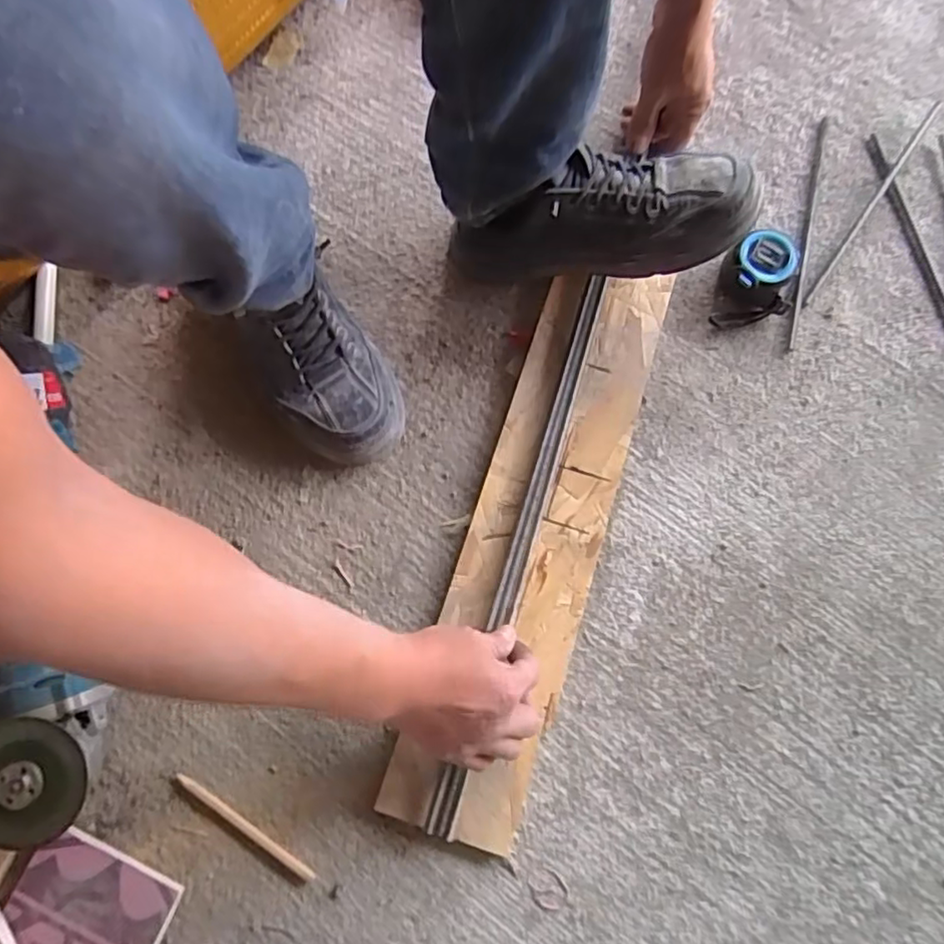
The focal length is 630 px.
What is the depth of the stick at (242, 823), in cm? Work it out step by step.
Edges: (174, 775), (314, 880)
Actual size ≈ 13.6 cm
Size in the image = sqrt((314 - 174)^2 + (880 - 775)^2) = 175 px
Distance from the camera = focal length * actual size / size in the image = 630 * 13.6 / 175 = 49.0 cm
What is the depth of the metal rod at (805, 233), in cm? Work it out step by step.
Edges: (823, 117), (789, 352)
Actual size ≈ 23.1 cm
Size in the image = sqrt((823 - 789)^2 + (352 - 117)^2) = 237 px
Distance from the camera = focal length * actual size / size in the image = 630 * 23.1 / 237 = 61.4 cm
